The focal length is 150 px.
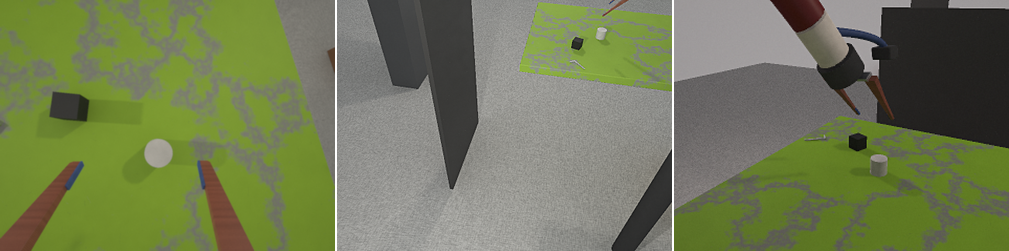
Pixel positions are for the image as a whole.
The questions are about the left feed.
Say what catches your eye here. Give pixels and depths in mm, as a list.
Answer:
- cylinder (158, 152): 194 mm
- block (69, 107): 188 mm

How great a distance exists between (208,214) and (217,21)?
30.5 centimetres

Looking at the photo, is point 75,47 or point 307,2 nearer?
point 75,47

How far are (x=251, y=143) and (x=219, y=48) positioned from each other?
163 millimetres

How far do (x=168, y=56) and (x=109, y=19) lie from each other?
0.342ft

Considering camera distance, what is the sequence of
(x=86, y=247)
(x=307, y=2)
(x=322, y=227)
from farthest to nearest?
(x=307, y=2) → (x=322, y=227) → (x=86, y=247)

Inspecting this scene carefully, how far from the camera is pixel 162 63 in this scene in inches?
9.38

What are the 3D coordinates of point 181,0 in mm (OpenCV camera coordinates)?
(22, -203, 250)

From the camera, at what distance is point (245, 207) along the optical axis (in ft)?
0.777

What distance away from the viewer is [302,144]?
0.257 meters

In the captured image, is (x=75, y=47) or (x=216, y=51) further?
(x=216, y=51)

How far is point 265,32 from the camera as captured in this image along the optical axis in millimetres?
265

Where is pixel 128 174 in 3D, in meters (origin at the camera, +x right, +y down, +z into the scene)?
(-0.055, 0.069, 0.220)

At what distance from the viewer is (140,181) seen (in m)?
0.221

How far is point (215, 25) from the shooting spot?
25.4 centimetres

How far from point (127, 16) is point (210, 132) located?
0.219 metres

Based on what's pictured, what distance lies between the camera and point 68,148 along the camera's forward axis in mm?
213

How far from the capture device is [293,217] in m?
0.245
